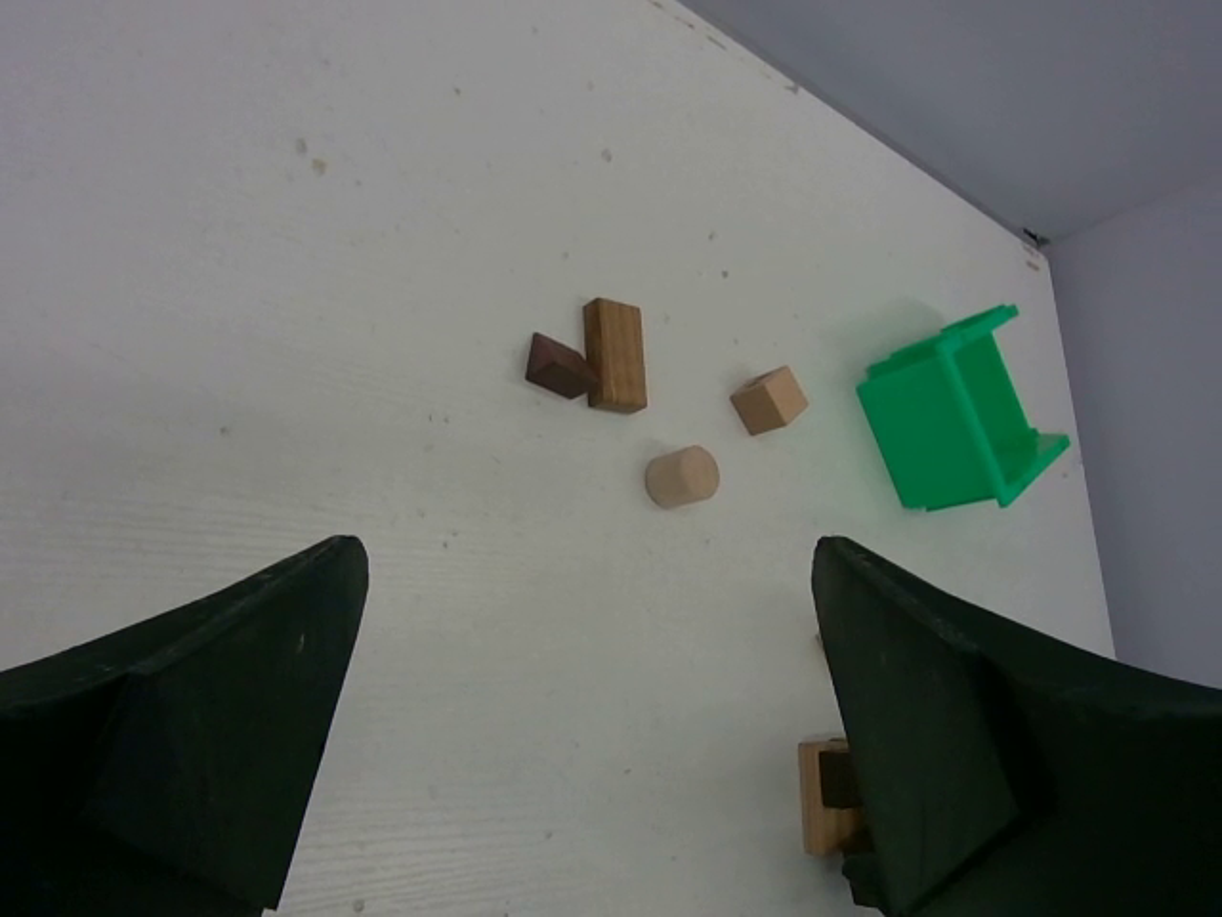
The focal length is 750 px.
Which way, right or left in the camera's view, would the tan cube at x=770, y=400 move if kicked on the side turned toward the small dark cube at x=558, y=367?
Answer: right
To list the tan cube at x=770, y=400 ahead of the small dark cube at x=558, y=367 when naming things across the image from one edge to the other, which edge, left or right, do you begin at?
Answer: right
